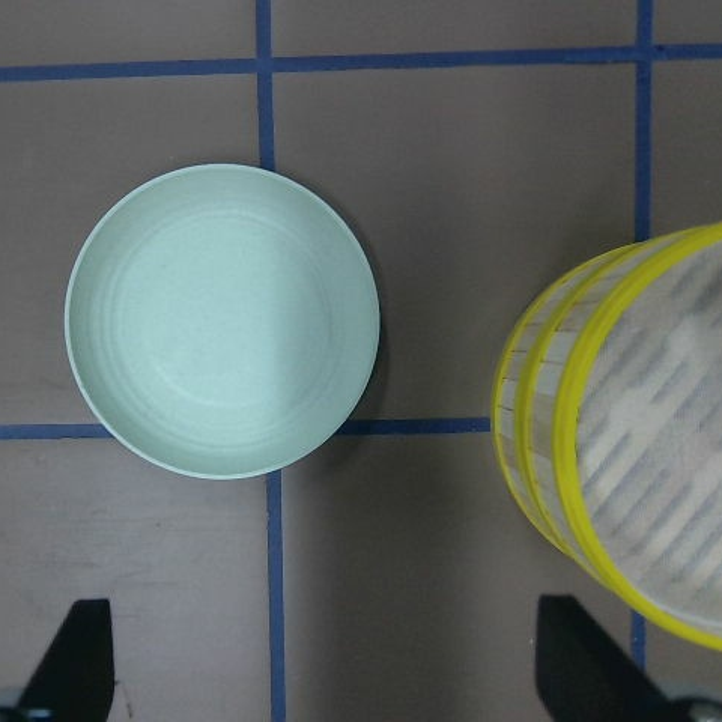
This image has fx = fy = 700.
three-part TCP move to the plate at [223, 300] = left by 4.1 centimetres; up by 6.7 centimetres; forward by 31.2 centimetres
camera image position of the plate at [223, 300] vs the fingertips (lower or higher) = higher
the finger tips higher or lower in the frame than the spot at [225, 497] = lower
